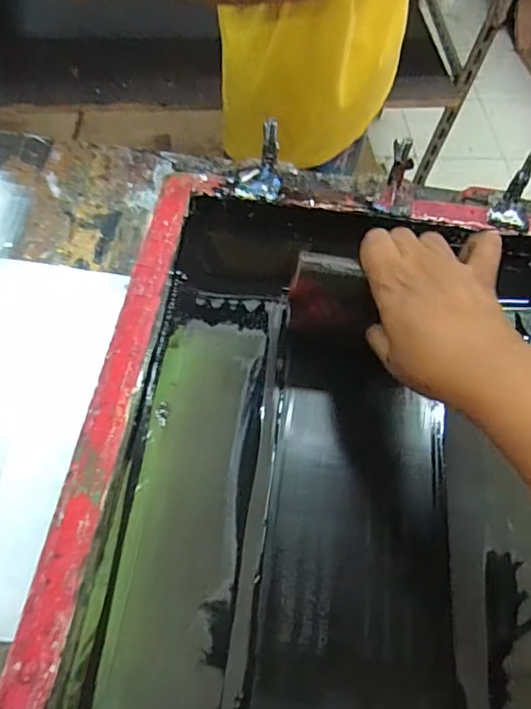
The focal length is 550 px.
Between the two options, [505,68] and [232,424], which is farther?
[505,68]

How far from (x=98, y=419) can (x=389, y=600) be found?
0.230 meters

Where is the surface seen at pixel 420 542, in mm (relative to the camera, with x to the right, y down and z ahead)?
(108, 130, 381)

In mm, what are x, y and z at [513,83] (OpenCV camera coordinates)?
(961, -1051, 2124)

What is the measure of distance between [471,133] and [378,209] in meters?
1.727

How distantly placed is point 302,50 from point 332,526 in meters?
0.572

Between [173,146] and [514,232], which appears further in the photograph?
[173,146]

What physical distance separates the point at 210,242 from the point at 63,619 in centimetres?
63.5

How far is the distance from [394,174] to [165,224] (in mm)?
221

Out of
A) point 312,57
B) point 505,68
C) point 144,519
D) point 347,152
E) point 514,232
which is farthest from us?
point 505,68

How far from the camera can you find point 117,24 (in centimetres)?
113.1

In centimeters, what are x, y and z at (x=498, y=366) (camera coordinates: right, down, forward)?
(12.8, 0.7, 30.0)

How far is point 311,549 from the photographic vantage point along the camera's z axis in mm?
371

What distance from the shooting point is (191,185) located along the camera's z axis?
51.5 centimetres

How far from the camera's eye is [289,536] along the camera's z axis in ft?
1.235

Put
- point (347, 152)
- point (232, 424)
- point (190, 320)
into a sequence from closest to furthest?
1. point (232, 424)
2. point (190, 320)
3. point (347, 152)

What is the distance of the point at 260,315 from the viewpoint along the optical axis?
477 mm

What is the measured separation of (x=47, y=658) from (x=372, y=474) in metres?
0.238

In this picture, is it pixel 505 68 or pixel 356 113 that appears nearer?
pixel 356 113

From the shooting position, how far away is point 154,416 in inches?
16.36

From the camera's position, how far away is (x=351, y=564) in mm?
367

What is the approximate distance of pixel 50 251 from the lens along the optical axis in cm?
51.5

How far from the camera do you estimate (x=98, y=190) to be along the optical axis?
0.555 meters
